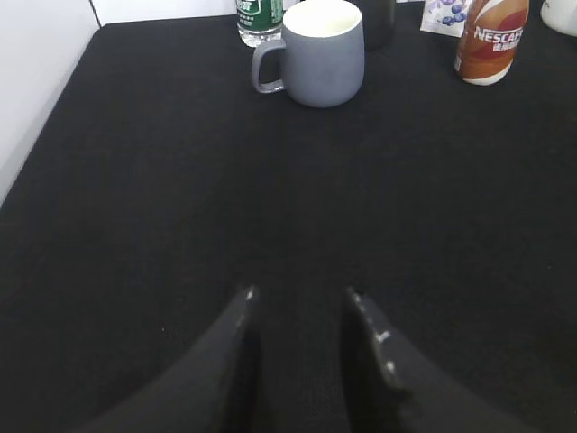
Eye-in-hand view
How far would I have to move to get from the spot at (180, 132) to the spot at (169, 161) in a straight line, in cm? I'd say 4.4 centimetres.
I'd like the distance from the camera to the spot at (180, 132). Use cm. About 45.6 centimetres.
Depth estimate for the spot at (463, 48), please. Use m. I'd estimate 0.474 metres.
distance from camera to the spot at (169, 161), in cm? The spot at (169, 161) sits about 42.6 centimetres away.
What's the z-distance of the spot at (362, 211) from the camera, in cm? I'd say 36.9 centimetres.
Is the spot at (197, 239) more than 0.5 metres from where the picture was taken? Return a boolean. false
